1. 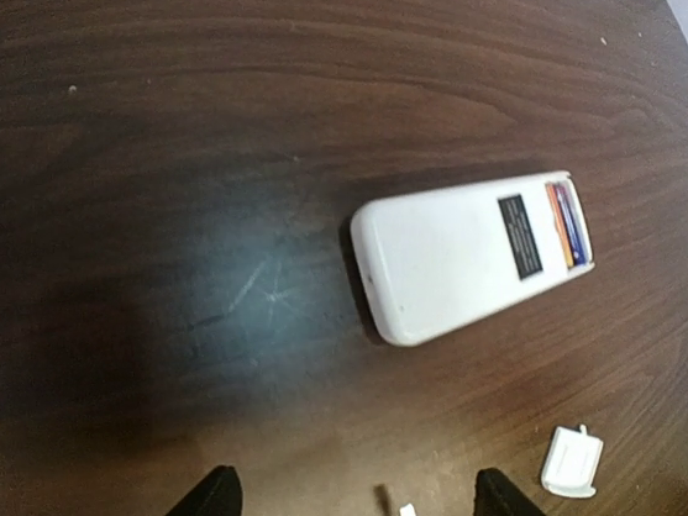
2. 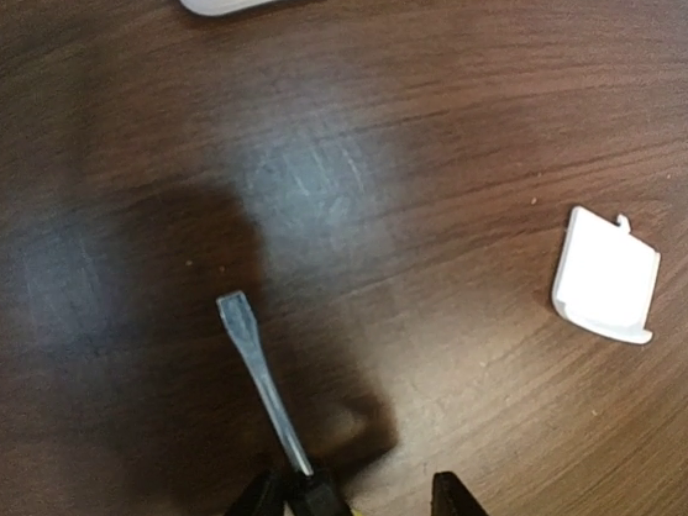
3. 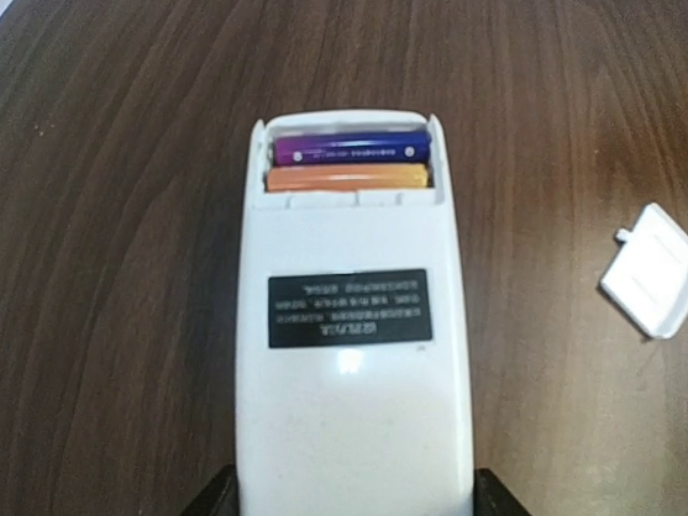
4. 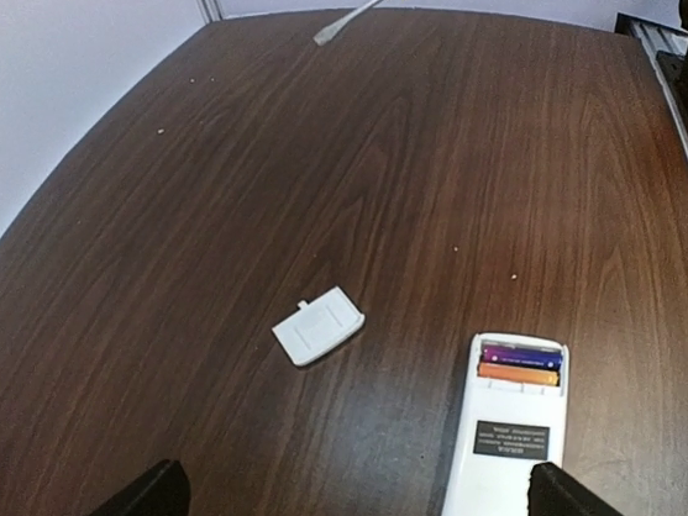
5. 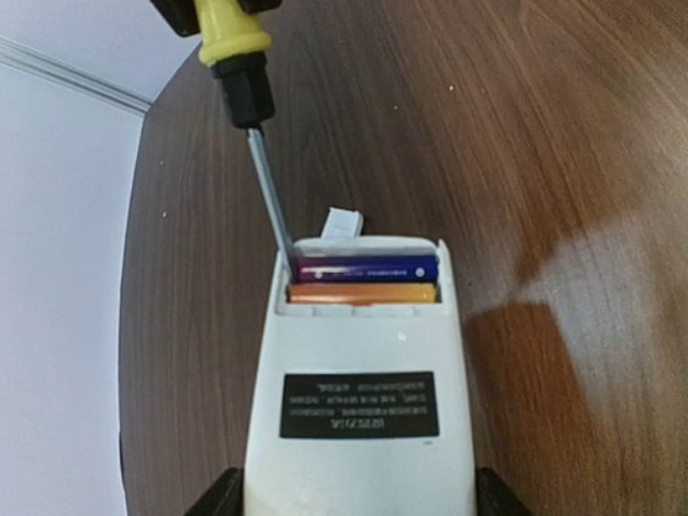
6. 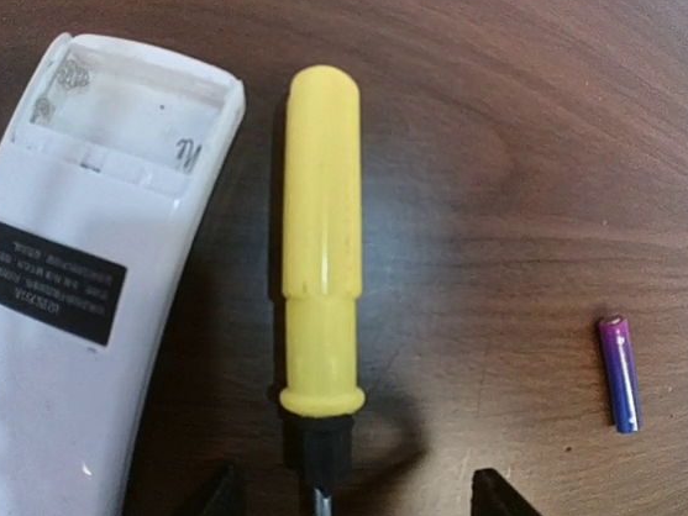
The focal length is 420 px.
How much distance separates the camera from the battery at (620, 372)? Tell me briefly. Looks like 11.4 centimetres.
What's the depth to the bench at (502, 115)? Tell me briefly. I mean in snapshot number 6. Maybe 11.9 centimetres.
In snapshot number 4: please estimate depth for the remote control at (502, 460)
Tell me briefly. Its depth is about 16.8 centimetres.
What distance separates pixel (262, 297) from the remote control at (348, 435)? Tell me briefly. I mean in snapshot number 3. They're about 3.6 centimetres apart.
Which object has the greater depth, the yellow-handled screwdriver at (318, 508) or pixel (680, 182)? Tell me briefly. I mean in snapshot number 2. Probably pixel (680, 182).
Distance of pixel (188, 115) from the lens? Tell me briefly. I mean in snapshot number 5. Approximately 53.7 centimetres.
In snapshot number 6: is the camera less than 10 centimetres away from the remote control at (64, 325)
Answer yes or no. Yes.
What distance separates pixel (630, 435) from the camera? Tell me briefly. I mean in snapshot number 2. The camera is 13.0 centimetres from pixel (630, 435).
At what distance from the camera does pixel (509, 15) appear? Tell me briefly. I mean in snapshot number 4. 47.7 centimetres from the camera.
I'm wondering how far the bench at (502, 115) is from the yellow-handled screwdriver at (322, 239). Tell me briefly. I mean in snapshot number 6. 7.5 centimetres or so.
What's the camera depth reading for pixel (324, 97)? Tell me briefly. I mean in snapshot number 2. The camera is 9.7 centimetres from pixel (324, 97).
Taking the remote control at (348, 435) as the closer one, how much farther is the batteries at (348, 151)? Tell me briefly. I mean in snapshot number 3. Something like 3.0 centimetres.
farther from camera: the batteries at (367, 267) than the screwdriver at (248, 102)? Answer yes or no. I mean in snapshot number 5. Yes.
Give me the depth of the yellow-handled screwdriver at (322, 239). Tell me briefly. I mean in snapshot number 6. I'd say 8.8 centimetres.
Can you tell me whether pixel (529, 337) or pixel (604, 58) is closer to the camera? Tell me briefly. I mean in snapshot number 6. Pixel (529, 337) is nearer.
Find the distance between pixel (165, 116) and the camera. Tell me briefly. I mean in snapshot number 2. Depth: 8.9 centimetres.
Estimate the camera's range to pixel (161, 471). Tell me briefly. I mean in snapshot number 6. It's 9.0 centimetres away.
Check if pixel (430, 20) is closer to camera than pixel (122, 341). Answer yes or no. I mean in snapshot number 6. No.
